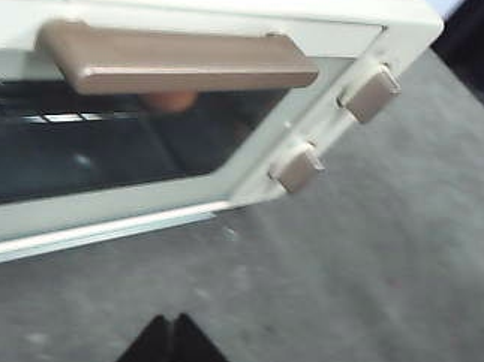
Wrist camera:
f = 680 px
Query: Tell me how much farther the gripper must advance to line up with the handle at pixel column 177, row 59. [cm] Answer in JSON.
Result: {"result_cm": 14.8}
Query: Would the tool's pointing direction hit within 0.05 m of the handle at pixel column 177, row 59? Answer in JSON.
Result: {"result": true}
